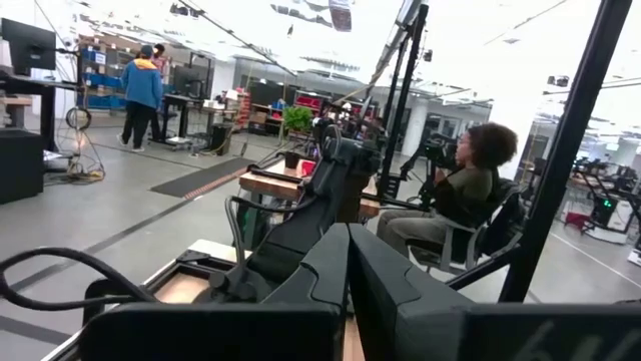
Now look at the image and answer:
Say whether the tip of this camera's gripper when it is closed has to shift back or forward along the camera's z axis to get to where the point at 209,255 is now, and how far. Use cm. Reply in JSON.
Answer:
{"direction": "forward", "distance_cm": 70.9}

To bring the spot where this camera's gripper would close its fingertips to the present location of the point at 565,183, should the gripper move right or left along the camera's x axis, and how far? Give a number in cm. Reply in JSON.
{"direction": "right", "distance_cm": 45.4}

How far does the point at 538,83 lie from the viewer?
423.7 centimetres

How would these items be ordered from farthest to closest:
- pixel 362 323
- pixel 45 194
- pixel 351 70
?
pixel 351 70 > pixel 45 194 > pixel 362 323

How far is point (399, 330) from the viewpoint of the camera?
0.194 ft

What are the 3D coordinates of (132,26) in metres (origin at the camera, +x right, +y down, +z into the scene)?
(-3.005, -2.472, 5.077)

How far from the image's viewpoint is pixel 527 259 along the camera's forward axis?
65.5 centimetres

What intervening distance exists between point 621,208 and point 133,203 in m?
6.31

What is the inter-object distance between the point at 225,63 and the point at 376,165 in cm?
549.2

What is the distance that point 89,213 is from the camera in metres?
2.85

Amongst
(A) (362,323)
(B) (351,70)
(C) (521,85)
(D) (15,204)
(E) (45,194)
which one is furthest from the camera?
(B) (351,70)

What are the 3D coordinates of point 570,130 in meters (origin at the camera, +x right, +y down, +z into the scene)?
(0.461, -0.097, 0.596)

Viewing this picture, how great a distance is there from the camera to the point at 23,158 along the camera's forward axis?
9.373 feet

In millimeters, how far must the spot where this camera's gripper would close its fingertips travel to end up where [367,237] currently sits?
19

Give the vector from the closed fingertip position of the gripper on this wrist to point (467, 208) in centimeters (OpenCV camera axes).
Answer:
(82.5, 12.6, 175.5)

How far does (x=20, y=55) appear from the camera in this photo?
3.19 metres

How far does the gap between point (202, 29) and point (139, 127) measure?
188.5 cm

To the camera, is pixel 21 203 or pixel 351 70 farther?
pixel 351 70

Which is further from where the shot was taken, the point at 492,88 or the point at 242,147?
the point at 242,147

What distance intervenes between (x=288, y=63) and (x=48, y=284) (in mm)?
4313

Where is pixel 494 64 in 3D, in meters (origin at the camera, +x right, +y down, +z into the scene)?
(2.408, -1.656, 4.509)

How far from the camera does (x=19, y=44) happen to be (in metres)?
3.17

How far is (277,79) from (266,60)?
343mm

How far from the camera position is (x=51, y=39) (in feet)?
11.33

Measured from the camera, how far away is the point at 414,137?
505.8cm

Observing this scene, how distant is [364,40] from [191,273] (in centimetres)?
492.2
